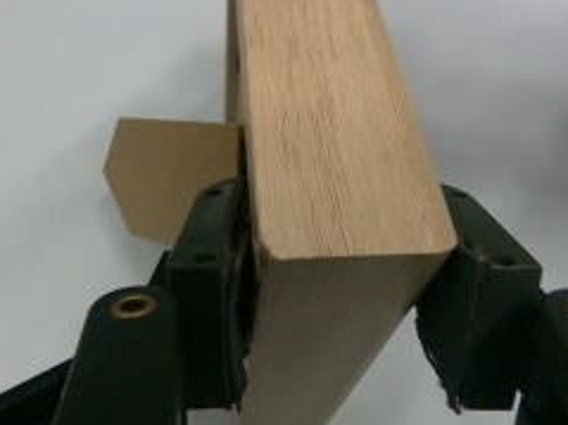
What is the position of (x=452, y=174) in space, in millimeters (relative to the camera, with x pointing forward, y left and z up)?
(227, -74, 17)

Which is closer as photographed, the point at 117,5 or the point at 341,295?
the point at 341,295

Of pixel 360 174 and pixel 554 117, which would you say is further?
pixel 554 117

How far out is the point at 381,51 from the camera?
8.4 centimetres

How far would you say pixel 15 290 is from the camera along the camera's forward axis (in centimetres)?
19.8

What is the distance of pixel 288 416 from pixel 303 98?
8.5 cm

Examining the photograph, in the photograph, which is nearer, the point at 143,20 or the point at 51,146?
the point at 51,146

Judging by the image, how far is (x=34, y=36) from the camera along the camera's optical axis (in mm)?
285

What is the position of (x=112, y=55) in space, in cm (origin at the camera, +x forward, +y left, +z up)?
(27.4, 9.1, 8.4)

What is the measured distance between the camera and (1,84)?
26.3 centimetres

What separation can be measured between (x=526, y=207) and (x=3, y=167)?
0.23m

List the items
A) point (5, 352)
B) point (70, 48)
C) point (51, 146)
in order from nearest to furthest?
1. point (5, 352)
2. point (51, 146)
3. point (70, 48)

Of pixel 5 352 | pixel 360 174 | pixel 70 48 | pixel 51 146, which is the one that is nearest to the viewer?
pixel 360 174

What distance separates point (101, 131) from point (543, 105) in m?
0.21

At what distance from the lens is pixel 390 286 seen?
0.07m

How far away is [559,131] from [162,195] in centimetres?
18.7

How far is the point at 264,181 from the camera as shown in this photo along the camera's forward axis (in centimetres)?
6.5

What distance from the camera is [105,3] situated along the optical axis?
302 millimetres

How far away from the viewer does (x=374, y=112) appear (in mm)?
75

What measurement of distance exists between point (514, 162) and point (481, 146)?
0.64 inches

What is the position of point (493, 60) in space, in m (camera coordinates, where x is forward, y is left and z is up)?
(0.269, -0.110, 0.080)

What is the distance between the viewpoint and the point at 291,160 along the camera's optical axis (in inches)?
2.67

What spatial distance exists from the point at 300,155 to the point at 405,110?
0.02 metres
